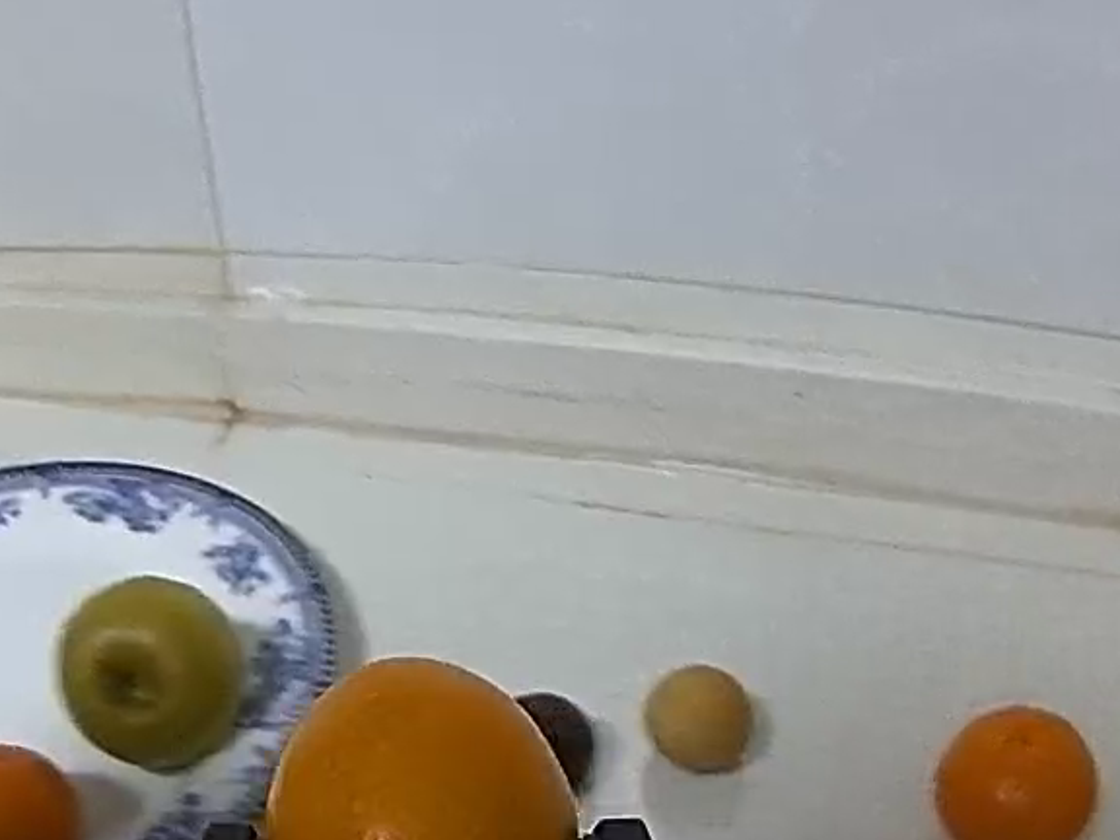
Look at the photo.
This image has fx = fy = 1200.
Keeping the camera still, which direction would the green fruit near column 150, row 656 have to move to be centred left-to-right in the image? Answer left or right. Right
Given a maximum jaw aperture of 30 millimeters, is the green fruit near column 150, row 656 narrow enough to be grasped between the jaws? No
